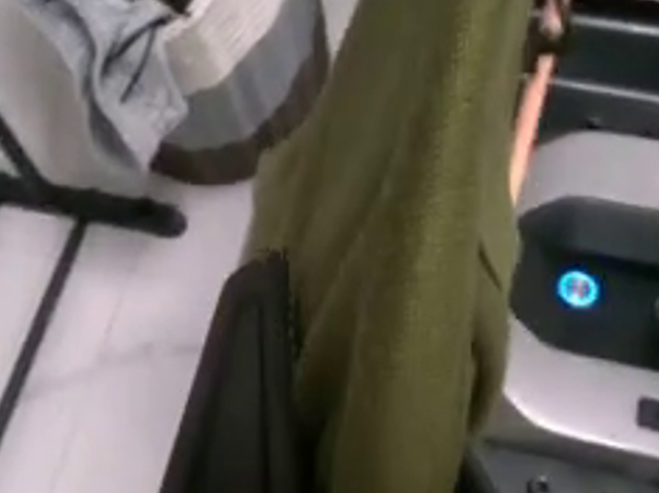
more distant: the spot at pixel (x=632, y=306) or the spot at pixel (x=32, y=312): The spot at pixel (x=32, y=312).
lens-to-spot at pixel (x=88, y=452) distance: 1082mm.
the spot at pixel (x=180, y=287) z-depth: 1179mm.
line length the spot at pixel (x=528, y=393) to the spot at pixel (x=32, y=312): 945mm.
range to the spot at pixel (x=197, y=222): 1220mm.
